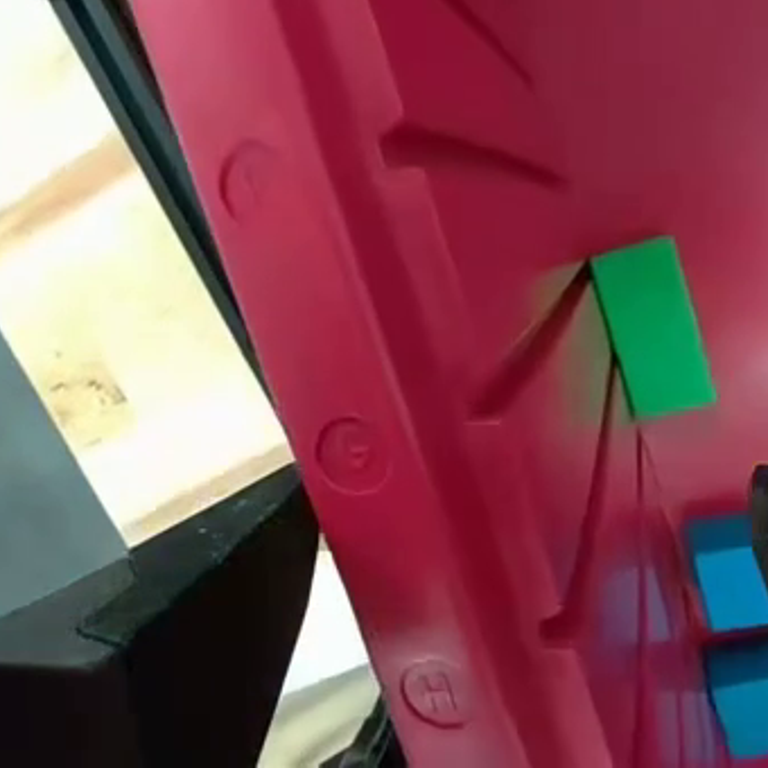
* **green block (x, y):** (649, 326)
